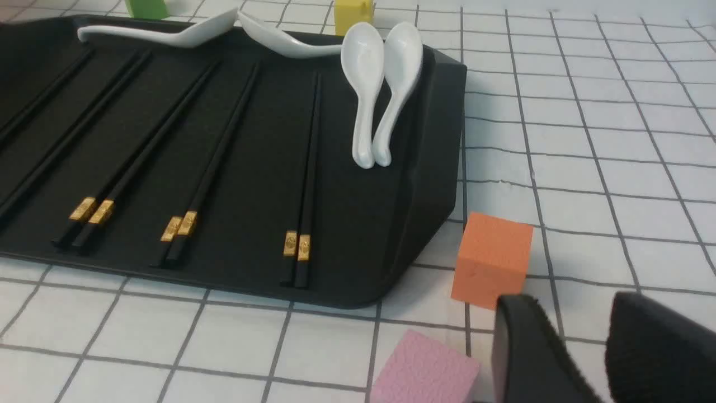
Query: Locate the pink cube with one point. Don't guess: give "null" if it isn't shown.
Result: (424, 369)
